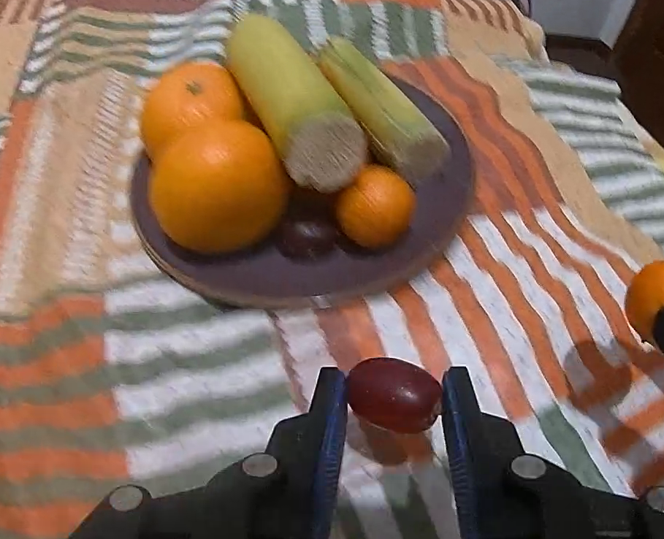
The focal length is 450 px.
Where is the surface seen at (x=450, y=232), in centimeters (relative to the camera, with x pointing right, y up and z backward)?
(5.6, 1.8, -20.8)

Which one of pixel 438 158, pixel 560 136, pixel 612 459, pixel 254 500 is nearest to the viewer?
pixel 254 500

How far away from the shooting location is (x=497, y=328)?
7.29 inches

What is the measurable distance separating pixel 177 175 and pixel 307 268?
2.85 inches

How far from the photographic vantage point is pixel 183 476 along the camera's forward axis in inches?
5.78

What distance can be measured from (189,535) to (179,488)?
0.093 meters

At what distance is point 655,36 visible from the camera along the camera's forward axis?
1425mm

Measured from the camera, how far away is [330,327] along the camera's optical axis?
187mm

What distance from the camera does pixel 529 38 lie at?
17.94 inches

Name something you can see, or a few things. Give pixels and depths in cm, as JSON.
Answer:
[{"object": "orange", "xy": [663, 299], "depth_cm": 11.2}, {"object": "dark fruit", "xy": [309, 236], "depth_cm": 20.8}, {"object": "dark round plate", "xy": [448, 177], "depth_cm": 23.5}]

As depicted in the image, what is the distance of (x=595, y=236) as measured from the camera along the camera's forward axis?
234 millimetres

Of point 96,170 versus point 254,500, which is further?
point 96,170

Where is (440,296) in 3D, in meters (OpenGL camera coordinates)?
(0.048, -0.012, -0.196)

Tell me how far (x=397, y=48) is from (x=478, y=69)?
9.5 cm

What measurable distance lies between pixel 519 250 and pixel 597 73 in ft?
6.568

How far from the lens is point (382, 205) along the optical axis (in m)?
0.197

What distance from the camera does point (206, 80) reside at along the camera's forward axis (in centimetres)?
21.5

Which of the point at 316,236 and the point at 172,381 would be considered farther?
the point at 316,236
